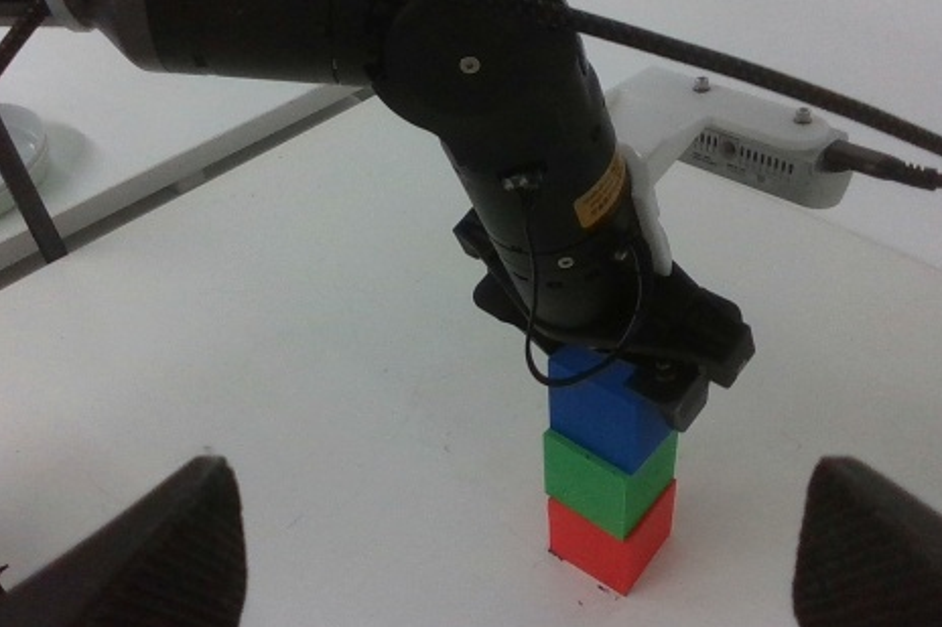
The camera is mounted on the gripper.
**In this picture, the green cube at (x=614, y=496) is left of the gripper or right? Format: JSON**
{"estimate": "right"}

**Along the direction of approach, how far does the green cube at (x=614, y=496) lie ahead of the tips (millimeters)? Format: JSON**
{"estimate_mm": 287}

